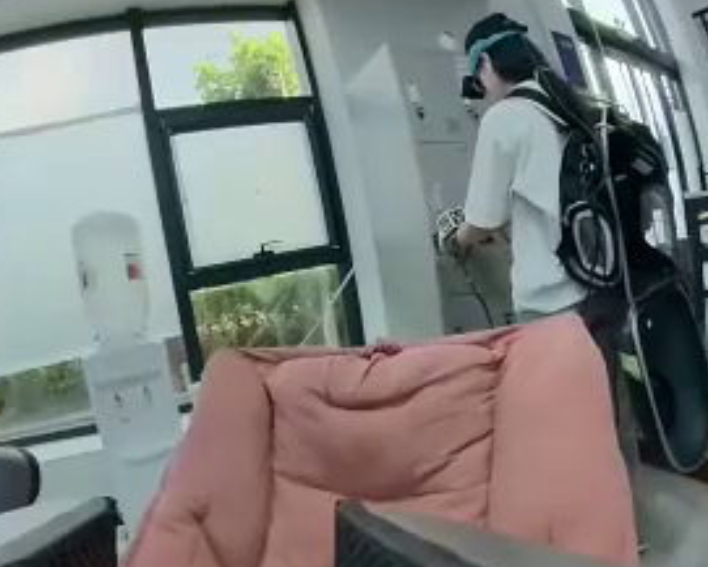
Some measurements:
> If you measured from the camera, would pixel x=113, y=173 or the seat @ x=398, y=421 be closer?
It looks like the seat @ x=398, y=421 is nearer.
> How far into the scene is pixel x=71, y=291, counting from the camera?
Approximately 165 centimetres.
> Depth reading at pixel x=458, y=560?
7 centimetres, roughly.
> am i right that pixel x=275, y=6 is further from camera than pixel x=523, y=521
Yes or no?
Yes.
> What's the range from the camera to pixel x=372, y=155?
Pixel x=372, y=155 sits about 192 centimetres away.
